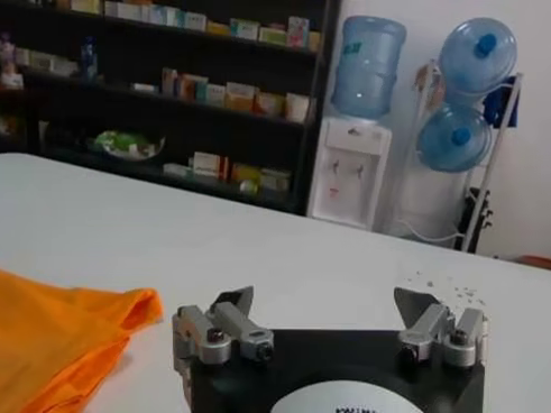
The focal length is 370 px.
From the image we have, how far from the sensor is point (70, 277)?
43.6 centimetres

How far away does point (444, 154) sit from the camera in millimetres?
1400

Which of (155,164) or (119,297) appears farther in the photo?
(155,164)

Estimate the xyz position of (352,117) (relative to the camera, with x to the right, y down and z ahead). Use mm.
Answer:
(336, -384, 1584)

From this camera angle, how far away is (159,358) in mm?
335

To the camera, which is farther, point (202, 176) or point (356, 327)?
point (202, 176)

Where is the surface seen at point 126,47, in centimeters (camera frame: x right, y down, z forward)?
(-78.5, -84.0, 204.0)

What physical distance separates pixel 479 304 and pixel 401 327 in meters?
0.147

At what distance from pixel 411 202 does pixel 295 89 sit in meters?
0.832

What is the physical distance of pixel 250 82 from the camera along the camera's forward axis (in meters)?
1.918

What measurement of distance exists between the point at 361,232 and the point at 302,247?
0.140m

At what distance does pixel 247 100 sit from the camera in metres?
1.844

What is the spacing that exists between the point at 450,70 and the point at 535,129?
2.135 feet

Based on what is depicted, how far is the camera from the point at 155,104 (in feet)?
6.825

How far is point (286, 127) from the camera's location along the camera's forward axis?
6.285ft

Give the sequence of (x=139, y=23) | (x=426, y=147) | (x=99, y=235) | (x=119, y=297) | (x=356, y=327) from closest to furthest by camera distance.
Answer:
1. (x=119, y=297)
2. (x=356, y=327)
3. (x=99, y=235)
4. (x=426, y=147)
5. (x=139, y=23)

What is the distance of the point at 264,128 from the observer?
1.954m
